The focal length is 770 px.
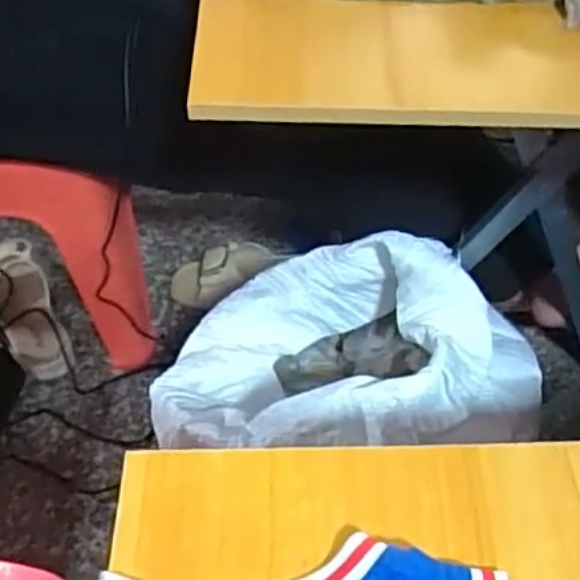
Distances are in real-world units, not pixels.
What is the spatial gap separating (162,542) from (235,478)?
1.65 inches

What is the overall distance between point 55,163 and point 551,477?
0.541 metres

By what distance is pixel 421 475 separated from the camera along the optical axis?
35.1 centimetres

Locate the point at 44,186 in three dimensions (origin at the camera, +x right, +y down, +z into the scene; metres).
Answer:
(-0.235, -0.100, 0.765)

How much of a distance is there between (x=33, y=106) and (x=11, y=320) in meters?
0.372

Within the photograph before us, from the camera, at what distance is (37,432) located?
93.4 centimetres

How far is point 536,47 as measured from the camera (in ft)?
1.800

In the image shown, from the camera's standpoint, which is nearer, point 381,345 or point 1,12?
point 1,12

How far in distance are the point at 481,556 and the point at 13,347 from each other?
0.772 m

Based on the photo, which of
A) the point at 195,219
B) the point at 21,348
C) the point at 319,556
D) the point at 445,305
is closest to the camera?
the point at 319,556

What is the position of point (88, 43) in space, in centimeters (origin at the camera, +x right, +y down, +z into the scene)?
(-17.8, -22.0, 70.0)

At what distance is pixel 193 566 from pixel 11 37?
0.523m

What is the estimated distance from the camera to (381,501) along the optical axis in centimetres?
34.5

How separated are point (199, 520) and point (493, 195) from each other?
1.659ft

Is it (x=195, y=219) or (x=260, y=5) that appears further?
(x=195, y=219)

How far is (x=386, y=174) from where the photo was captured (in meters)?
0.722

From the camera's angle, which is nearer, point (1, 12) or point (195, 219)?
point (1, 12)

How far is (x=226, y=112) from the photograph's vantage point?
1.550 feet

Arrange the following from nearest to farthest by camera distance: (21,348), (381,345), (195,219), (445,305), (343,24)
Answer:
(343,24) → (445,305) → (381,345) → (21,348) → (195,219)

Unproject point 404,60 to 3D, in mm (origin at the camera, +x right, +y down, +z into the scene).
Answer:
(82, -163, 541)

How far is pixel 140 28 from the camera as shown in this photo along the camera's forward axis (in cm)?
70.2

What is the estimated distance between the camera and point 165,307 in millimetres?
1050

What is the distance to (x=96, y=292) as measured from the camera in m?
0.865
